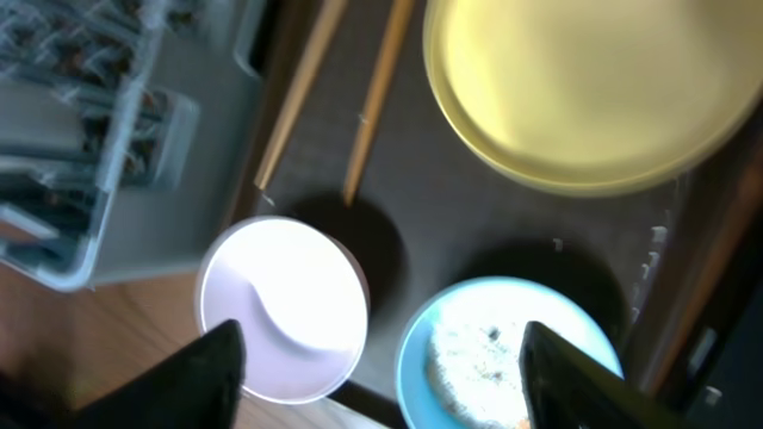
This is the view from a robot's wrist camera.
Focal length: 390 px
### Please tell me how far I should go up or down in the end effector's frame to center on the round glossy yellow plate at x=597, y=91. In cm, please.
Move 4.1 centimetres up.

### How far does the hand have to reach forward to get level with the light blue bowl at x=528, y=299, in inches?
4.6 inches or so.

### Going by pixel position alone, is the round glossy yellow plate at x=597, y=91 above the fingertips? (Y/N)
Y.

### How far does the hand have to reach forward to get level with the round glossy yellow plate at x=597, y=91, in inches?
6.9 inches or so.

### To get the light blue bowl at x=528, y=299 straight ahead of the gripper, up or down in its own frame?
Move the gripper down.

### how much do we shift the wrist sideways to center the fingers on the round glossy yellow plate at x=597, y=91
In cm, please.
Roughly 13.5 centimetres to the right.

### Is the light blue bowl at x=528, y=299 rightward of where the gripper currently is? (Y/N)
Y.

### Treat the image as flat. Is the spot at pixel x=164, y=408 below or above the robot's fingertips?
The spot at pixel x=164, y=408 appears below the robot's fingertips in the image.

